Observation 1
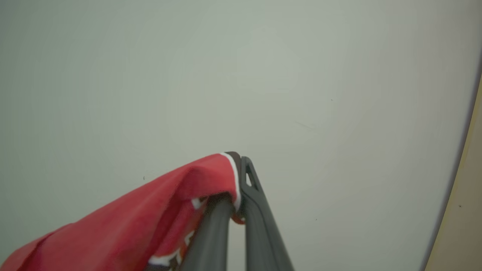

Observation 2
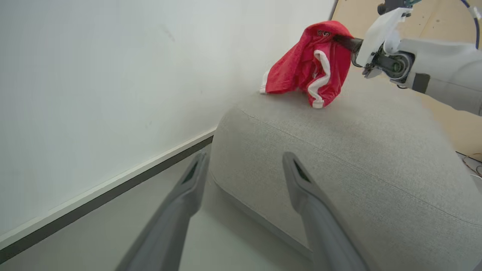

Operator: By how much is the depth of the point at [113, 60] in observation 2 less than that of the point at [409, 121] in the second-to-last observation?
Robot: 12.5 centimetres
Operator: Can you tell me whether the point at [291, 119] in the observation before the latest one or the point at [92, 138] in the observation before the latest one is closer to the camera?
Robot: the point at [92, 138] in the observation before the latest one
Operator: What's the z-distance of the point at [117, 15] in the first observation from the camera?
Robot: 36.4 centimetres
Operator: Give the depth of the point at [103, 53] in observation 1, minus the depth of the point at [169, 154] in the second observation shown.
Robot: -26.3 centimetres
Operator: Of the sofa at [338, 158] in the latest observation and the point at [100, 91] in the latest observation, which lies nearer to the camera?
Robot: the sofa at [338, 158] in the latest observation
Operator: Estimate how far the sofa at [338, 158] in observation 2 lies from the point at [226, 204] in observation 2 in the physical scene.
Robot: 38.0 centimetres
